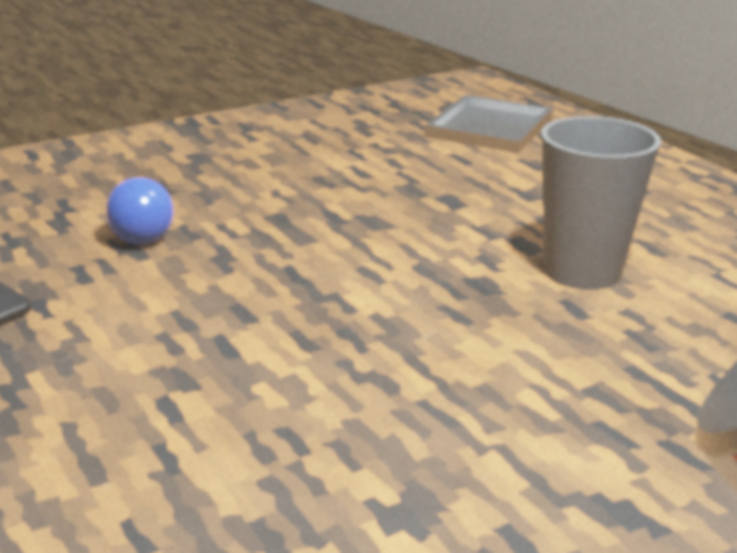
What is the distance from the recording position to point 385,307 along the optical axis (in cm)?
65.5

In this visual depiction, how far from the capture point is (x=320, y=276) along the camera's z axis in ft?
2.27

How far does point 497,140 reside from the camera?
89.7cm

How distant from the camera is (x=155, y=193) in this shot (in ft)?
2.32

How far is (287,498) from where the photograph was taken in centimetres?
49.0

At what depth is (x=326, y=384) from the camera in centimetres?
57.6
